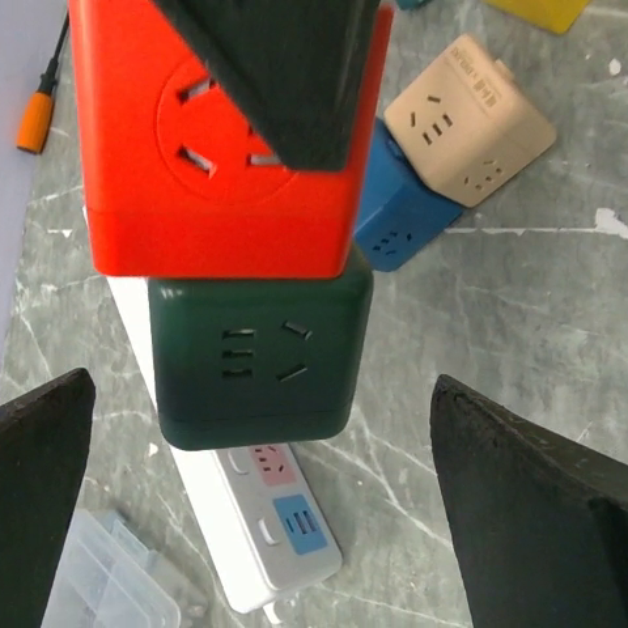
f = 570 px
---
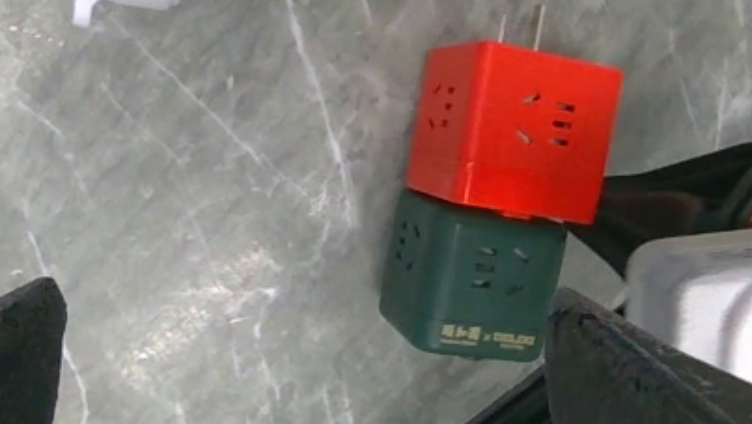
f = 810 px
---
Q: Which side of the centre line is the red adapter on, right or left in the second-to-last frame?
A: Left
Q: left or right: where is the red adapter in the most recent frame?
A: Right
